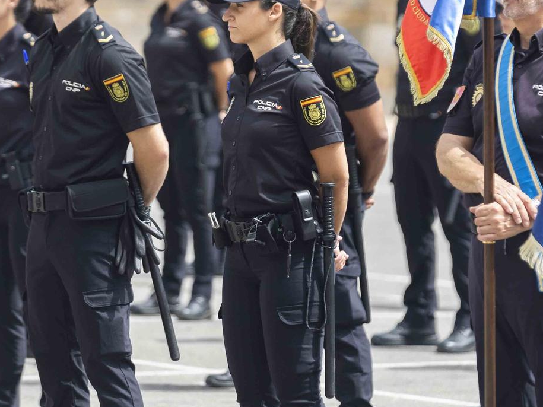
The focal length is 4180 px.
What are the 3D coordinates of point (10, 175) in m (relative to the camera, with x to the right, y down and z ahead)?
(-1.17, -0.13, 18.71)

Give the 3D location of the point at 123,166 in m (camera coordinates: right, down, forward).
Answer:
(-0.54, -0.13, 15.10)

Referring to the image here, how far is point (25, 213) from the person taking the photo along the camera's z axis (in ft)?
50.4

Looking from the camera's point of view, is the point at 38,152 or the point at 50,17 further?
the point at 50,17

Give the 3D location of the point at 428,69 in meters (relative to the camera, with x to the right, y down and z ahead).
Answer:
(0.49, -0.42, 13.19)

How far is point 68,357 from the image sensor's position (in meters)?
15.3

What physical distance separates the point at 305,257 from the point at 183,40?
10.8 metres

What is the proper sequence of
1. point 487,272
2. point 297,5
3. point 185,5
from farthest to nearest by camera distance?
point 185,5
point 297,5
point 487,272

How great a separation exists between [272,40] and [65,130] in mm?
843

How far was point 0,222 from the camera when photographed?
1882 cm

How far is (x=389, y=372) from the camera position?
876 inches

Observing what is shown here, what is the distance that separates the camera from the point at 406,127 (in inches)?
917

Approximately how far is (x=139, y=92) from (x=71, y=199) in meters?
0.48

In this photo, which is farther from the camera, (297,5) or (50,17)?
(50,17)

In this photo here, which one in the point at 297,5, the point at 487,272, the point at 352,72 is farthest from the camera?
the point at 352,72

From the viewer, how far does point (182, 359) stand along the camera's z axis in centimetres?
2305

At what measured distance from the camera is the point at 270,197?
14407 millimetres

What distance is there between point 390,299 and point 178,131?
2980mm

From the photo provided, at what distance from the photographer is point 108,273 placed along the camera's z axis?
14867 millimetres

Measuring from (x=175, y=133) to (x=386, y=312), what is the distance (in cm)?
212

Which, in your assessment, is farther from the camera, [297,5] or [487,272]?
[297,5]

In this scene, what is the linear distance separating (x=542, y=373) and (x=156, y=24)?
12.7 m

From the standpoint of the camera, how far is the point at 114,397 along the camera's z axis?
1483cm
